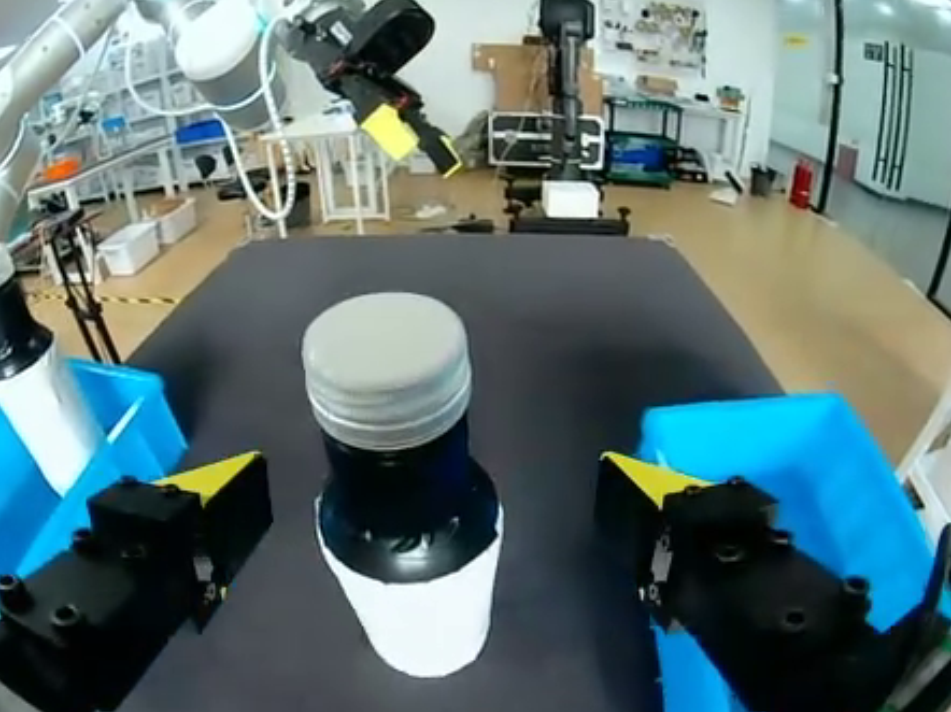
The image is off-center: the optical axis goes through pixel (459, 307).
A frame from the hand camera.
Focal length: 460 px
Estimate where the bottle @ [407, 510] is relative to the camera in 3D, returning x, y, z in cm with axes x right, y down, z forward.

(-1.2, 5.4, 11.0)

